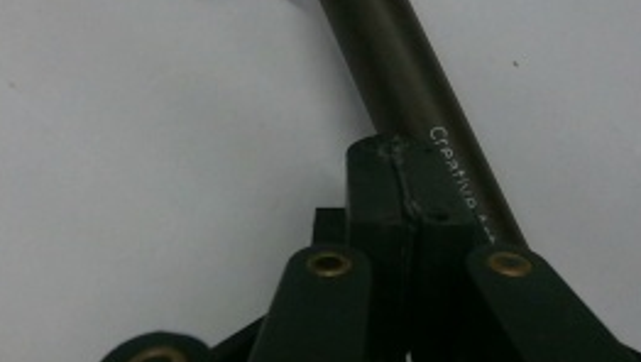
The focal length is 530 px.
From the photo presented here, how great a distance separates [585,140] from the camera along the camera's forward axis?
13.1cm

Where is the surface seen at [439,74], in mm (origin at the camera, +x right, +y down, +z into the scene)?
(22, -20, 97)

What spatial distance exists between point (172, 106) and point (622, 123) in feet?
0.370

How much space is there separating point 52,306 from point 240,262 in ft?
0.121

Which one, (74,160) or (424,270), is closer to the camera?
(424,270)

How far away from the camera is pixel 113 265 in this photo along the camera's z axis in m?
0.111

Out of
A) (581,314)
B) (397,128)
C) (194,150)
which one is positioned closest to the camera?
(581,314)

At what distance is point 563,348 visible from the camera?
0.183 feet

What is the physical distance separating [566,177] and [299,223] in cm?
6.7

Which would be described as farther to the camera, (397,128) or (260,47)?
(260,47)

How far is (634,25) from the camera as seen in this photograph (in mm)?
142

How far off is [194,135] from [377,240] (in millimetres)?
60

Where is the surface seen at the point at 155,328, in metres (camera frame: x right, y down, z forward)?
(-0.033, 0.029, 0.109)

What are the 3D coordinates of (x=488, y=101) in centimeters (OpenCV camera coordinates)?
(4.2, -2.0, 13.0)

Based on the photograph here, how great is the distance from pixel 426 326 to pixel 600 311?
0.067m

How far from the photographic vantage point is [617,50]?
139 millimetres

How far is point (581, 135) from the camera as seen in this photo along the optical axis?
13.1 centimetres

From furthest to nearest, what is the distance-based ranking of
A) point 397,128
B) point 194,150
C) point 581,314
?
point 194,150, point 397,128, point 581,314

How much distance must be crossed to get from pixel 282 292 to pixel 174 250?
0.174 ft

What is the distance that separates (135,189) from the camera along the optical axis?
0.115 meters

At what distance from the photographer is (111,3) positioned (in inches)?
4.85

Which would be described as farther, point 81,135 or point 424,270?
point 81,135

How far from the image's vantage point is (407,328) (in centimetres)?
7.8
